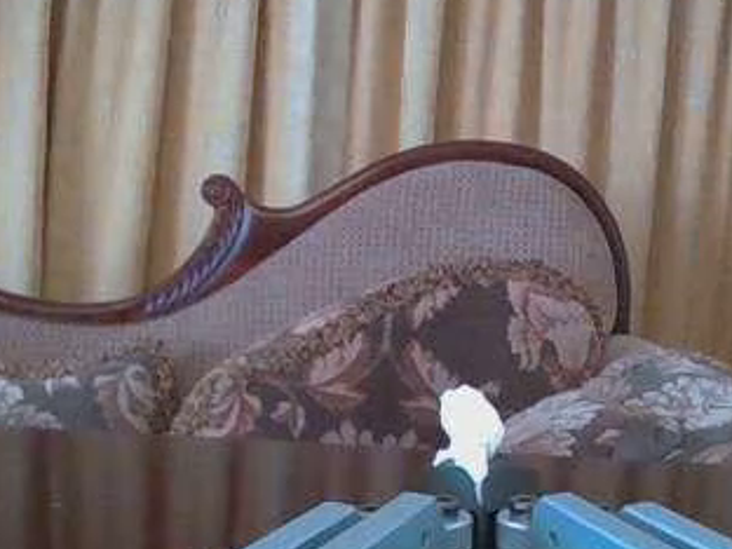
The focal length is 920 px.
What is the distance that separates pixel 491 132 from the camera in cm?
231.7

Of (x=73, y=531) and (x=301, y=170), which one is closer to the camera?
(x=73, y=531)

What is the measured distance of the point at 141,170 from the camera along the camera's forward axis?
7.450ft

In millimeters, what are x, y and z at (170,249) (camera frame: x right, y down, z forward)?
(-483, -62, 2327)

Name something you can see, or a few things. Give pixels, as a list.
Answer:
- small white crumpled paper scrap (468, 430)

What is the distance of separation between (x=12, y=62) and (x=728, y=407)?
5.943 feet

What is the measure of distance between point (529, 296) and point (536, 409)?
0.245 metres

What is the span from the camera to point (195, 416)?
1.502 metres

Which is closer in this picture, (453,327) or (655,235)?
(453,327)

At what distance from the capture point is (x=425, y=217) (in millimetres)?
1739

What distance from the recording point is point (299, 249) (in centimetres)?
177.2

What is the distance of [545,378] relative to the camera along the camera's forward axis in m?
1.498

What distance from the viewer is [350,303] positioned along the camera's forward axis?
5.130ft

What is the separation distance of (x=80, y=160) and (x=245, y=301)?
2.624 ft

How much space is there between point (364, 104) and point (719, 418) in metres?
1.383

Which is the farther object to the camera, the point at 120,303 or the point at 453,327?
the point at 120,303

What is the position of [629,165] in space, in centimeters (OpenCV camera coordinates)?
(67.9, -28.0, 231.8)

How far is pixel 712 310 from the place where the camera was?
7.963 ft
